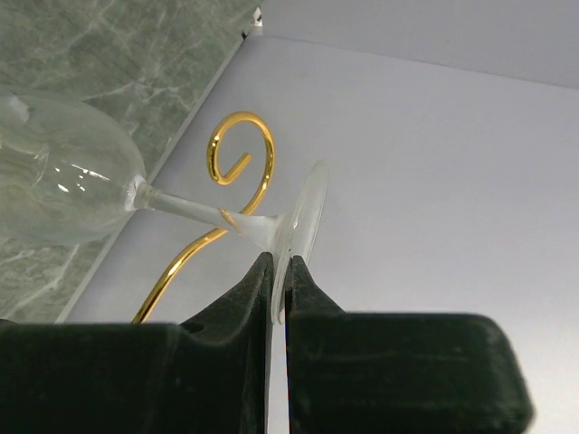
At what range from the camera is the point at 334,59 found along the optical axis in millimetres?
524

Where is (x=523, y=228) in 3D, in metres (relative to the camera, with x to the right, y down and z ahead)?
(0.240, 0.015, 0.372)

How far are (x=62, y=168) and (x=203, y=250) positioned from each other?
0.308m

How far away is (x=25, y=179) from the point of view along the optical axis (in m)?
0.147

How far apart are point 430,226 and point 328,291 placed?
5.30 inches

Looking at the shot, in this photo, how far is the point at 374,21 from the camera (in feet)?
1.530

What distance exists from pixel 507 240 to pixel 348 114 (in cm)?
24.7

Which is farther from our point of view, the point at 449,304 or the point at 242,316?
the point at 449,304

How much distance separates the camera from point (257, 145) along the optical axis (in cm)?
49.6

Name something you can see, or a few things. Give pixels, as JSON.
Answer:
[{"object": "clear wine glass", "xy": [63, 176]}]

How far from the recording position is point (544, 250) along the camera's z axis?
1.179 feet

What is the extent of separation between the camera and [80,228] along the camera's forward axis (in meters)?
0.165

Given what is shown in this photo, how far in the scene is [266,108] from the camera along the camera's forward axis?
518 millimetres

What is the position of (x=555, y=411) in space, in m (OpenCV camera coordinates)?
(0.226, 0.173, 0.308)

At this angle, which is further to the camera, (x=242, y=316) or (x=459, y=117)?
(x=459, y=117)

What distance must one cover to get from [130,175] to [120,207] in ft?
0.053

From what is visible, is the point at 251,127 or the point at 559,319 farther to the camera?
the point at 251,127

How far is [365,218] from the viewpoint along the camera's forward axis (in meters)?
0.419
